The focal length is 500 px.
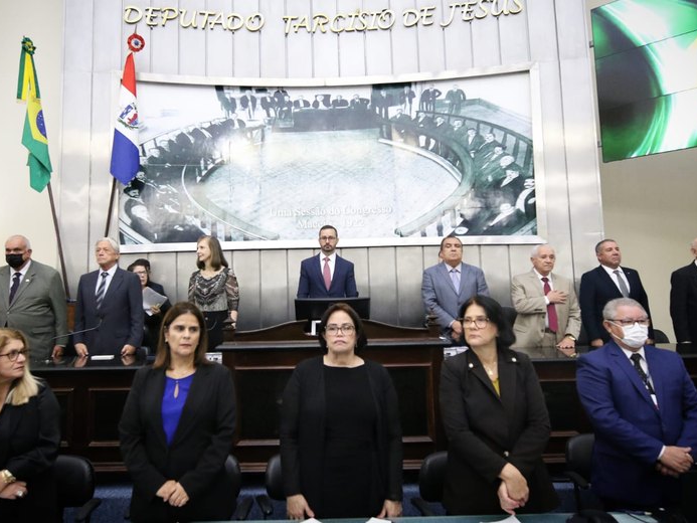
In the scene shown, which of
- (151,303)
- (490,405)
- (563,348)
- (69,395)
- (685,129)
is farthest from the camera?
(685,129)

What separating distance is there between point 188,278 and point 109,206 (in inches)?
43.2

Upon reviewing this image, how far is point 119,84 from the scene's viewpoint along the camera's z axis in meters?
5.27

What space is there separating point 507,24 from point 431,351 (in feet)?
13.9

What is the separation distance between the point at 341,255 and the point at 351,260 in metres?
0.12

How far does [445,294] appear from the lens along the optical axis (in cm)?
438

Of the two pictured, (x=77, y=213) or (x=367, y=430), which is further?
(x=77, y=213)

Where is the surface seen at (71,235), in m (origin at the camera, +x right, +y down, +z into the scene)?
(-2.89, -0.27, 5.14)

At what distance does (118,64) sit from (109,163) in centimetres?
108

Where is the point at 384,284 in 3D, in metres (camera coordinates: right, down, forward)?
(0.38, 0.24, 5.35)

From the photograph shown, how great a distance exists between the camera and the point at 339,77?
5457mm

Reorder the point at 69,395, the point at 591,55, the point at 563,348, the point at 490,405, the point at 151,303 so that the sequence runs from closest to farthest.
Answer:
the point at 490,405 < the point at 69,395 < the point at 563,348 < the point at 151,303 < the point at 591,55

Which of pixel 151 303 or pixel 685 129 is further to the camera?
pixel 685 129

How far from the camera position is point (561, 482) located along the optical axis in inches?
112

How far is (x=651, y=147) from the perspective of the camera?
16.8 feet

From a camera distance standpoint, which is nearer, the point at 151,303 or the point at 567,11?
the point at 151,303

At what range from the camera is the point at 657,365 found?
2231 millimetres

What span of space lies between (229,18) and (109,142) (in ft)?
6.14

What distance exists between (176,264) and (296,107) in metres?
2.10

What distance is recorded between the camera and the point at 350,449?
1998 mm

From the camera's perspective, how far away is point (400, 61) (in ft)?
18.2

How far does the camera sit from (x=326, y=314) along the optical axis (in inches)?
86.4

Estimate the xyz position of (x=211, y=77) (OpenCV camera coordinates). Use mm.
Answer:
(-1471, -1969, 5353)
